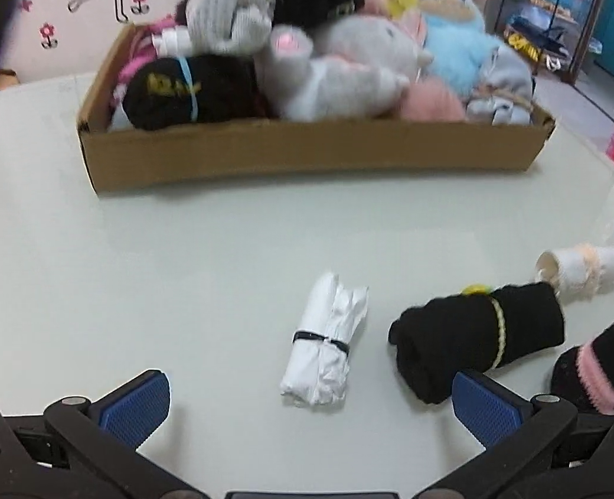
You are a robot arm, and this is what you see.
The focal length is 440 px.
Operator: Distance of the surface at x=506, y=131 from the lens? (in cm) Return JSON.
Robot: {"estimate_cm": 27.1}
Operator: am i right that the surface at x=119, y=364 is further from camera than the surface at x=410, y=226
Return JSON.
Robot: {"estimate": false}
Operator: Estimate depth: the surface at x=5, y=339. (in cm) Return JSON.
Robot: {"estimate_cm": 17.3}
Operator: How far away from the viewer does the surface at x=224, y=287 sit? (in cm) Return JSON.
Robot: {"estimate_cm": 21.0}
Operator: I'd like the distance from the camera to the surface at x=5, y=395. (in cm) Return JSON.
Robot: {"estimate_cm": 15.4}
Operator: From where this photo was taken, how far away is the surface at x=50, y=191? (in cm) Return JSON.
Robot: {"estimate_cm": 25.1}
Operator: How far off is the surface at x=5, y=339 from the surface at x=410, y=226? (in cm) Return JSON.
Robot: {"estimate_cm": 23.0}
